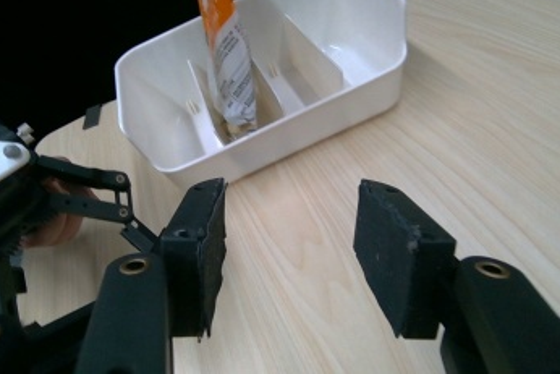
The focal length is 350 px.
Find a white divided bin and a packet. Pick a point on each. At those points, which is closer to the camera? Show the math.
White divided bin: pixel (324, 29), depth ≈ 37.9 cm
Packet: pixel (230, 62), depth ≈ 28.2 cm
Comparison: 28.2 < 37.9
Closer to the camera: packet
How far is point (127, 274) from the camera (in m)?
0.067
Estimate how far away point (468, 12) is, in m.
0.369
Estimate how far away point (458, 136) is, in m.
0.277
